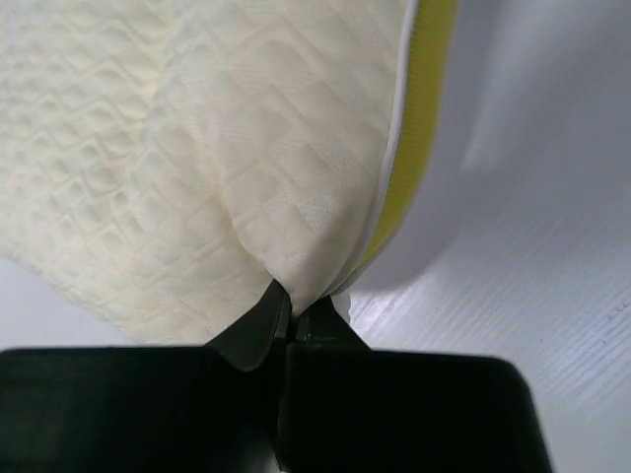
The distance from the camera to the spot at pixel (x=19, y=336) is 41 cm.
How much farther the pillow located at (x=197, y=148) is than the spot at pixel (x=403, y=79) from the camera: 4 cm.
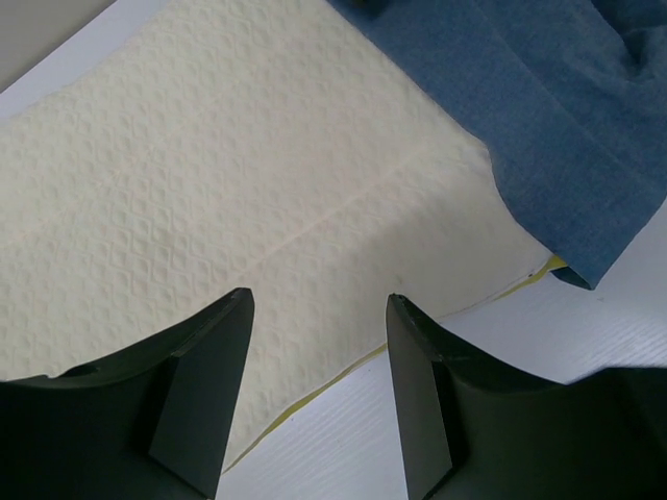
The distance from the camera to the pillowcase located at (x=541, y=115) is 22 cm.
